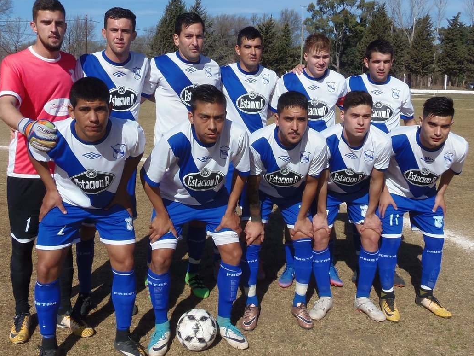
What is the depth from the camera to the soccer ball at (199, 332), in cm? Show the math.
Opposite edges: (197, 308), (197, 351)
Real size across the view: about 31.0 cm
Size in the image = 351 - 308 = 43 px
Focal length: about 460 px
Distance = focal length * real size / size in the image = 460 * 31.0 / 43 = 331.6 cm
